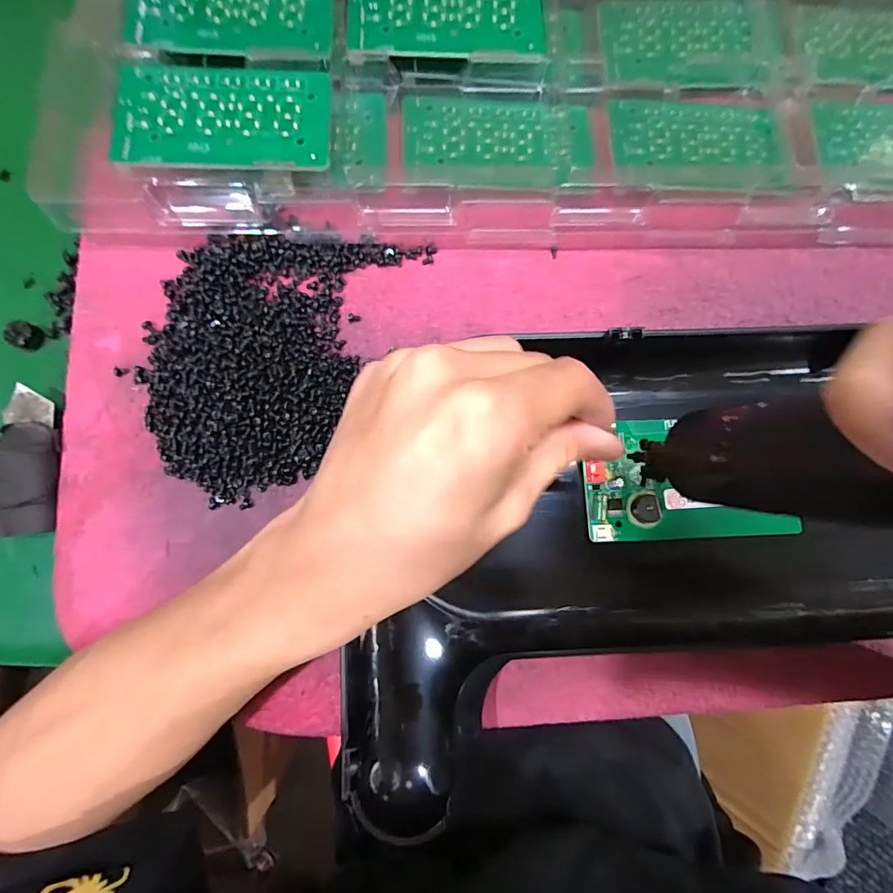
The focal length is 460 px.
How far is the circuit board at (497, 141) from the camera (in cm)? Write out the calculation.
Edges: (402, 138), (592, 144)
Physical span ≈ 10.5 cm
Span in pixels = √((592 - 402)² + (144 - 138)²) = 190 px
Distance from the camera = focal length · physical span / span in pixels = 460 · 10.5 / 190 = 25.4 cm
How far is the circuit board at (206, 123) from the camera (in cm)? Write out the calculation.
Edges: (112, 114), (330, 123)
Physical span ≈ 11.1 cm
Span in pixels = √((330 - 112)² + (123 - 114)²) = 218 px
Distance from the camera = focal length · physical span / span in pixels = 460 · 11.1 / 218 = 23.4 cm
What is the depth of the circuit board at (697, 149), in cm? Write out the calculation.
Edges: (610, 141), (784, 151)
Physical span ≈ 9.7 cm
Span in pixels = √((784 - 610)² + (151 - 141)²) = 174 px
Distance from the camera = focal length · physical span / span in pixels = 460 · 9.7 / 174 = 25.6 cm
